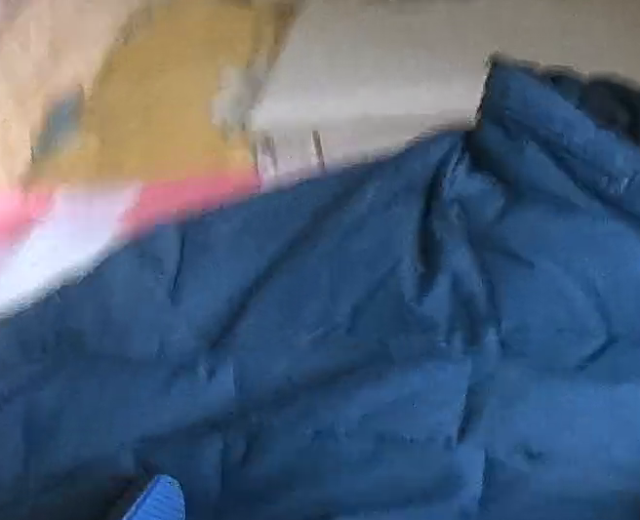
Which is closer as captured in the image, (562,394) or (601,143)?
(562,394)

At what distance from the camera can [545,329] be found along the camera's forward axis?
0.142 metres

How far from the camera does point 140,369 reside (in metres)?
0.156

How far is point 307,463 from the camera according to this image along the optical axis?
12.7 centimetres

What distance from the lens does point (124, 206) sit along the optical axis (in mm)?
250

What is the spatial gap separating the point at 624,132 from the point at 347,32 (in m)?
0.532

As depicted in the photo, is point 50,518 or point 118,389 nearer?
point 50,518

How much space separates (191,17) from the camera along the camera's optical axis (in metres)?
0.778

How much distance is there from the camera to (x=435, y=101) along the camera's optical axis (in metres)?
0.536

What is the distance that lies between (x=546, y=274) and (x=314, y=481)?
0.265 ft

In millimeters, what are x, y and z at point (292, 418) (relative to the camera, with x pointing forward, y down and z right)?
(136, 36, -7)

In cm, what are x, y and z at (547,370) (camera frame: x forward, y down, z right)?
(13.3, 2.6, 5.3)

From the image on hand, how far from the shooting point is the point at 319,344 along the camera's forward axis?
0.501 ft

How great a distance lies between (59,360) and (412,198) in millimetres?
117

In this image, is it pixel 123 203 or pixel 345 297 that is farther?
pixel 123 203

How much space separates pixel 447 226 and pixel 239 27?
661 millimetres

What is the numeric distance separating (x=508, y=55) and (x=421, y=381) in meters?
0.522

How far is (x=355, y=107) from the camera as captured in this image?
555 mm

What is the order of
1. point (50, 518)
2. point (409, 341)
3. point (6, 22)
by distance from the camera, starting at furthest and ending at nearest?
1. point (6, 22)
2. point (409, 341)
3. point (50, 518)

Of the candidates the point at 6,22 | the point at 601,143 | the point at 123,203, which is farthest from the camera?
the point at 6,22

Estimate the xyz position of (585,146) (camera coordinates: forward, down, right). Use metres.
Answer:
(0.181, -0.038, 0.085)

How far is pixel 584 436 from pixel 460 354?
0.118 feet

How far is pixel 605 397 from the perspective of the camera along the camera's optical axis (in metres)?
0.124
